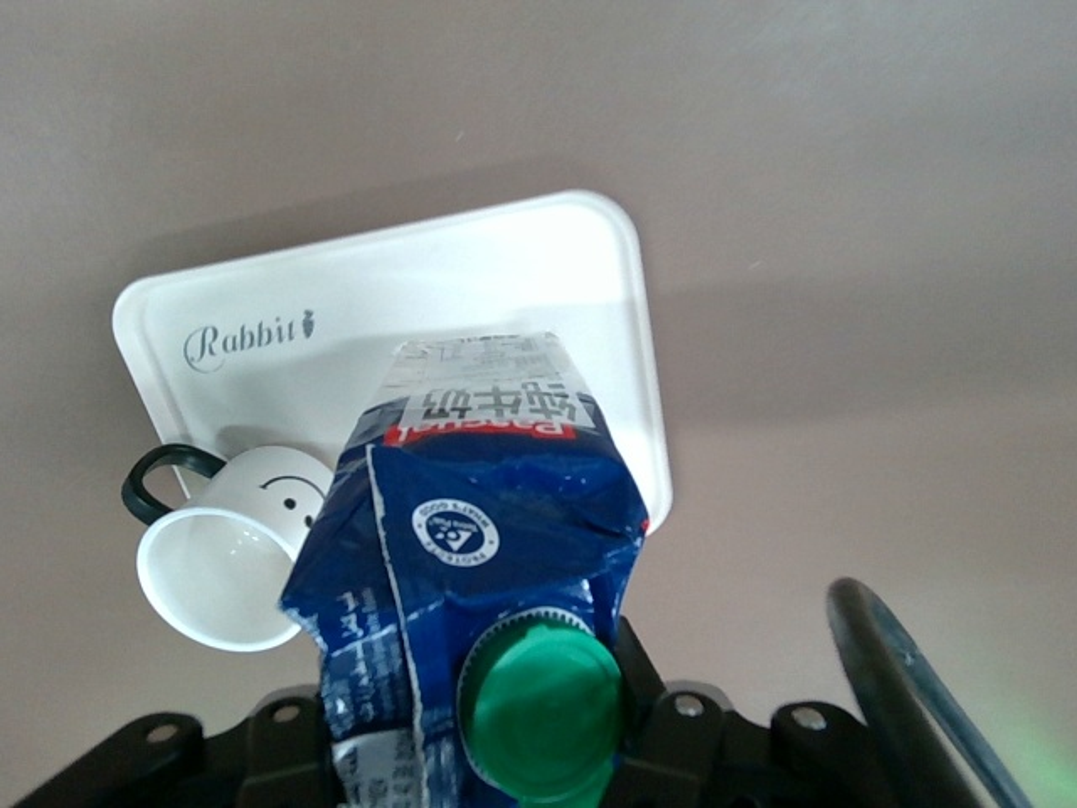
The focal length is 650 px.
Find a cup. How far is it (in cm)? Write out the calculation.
Location: (219, 554)
Edge pixels: (192, 639), (232, 460)
Apparent size = √((232 − 192)² + (639 − 460)²) = 183 px
Physical size ≈ 10.3 cm
Distance from the camera = focal length × physical size / apparent size = 650 × 10.3 / 183 = 36.6 cm
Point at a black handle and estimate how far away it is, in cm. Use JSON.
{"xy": [147, 509], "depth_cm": 35.2}
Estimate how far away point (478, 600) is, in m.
0.122
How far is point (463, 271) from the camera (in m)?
0.367
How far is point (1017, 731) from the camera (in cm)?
48.6
